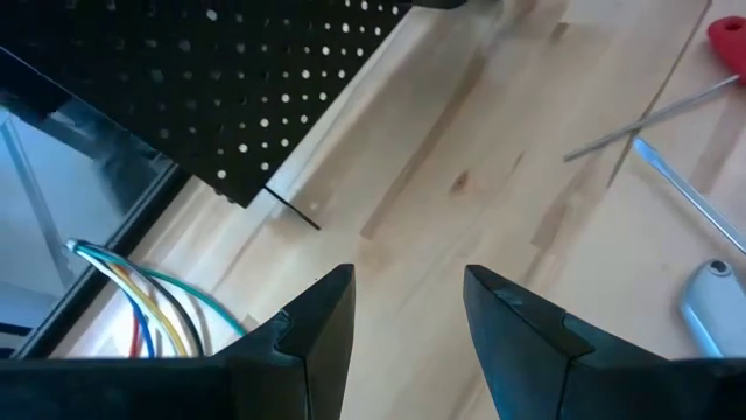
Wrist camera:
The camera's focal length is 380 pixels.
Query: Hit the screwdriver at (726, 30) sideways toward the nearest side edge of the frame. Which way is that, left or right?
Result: Right.
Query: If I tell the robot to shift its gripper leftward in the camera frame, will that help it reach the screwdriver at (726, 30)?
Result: No.
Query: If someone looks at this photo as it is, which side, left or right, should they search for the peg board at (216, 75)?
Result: Left.
